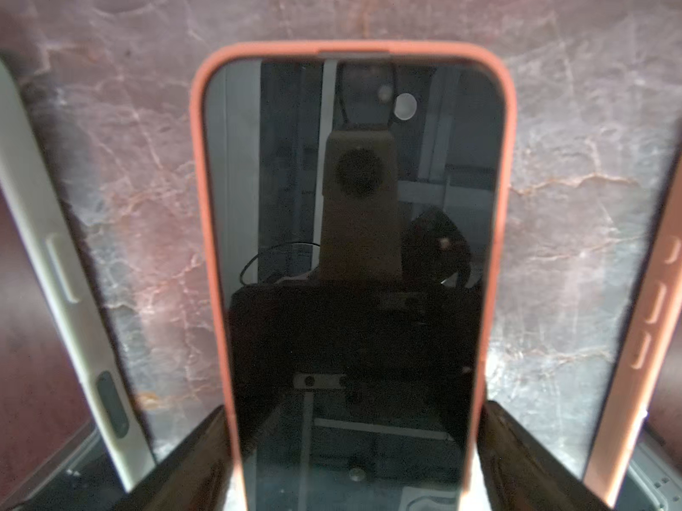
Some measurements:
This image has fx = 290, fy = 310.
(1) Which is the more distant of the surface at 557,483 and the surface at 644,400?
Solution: the surface at 644,400
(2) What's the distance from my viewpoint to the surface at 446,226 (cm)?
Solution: approximately 7.3 cm
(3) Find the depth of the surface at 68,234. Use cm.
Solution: approximately 8.4 cm
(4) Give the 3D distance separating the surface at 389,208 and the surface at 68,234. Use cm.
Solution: approximately 8.9 cm
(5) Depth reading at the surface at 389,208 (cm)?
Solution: approximately 7.3 cm
